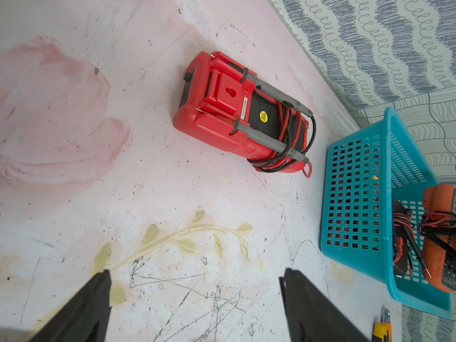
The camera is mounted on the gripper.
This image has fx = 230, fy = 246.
For alignment with the teal basket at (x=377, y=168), would you move the gripper left or right?
right
Determine the axial distance between the fingertips and the teal basket. (Unit: cm) Roughly is fine. Leave out the unit.
23
